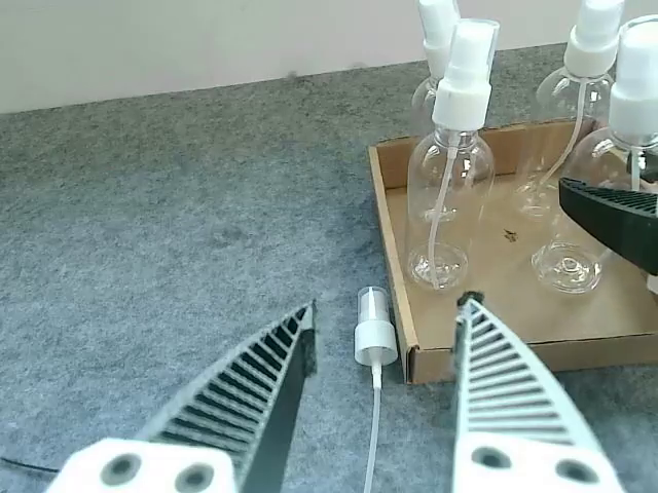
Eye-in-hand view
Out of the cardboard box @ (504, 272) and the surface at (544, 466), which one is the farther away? cardboard box @ (504, 272)
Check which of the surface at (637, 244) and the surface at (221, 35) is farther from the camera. surface at (221, 35)
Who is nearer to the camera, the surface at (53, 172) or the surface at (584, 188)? surface at (584, 188)
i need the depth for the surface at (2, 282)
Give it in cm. 32.3
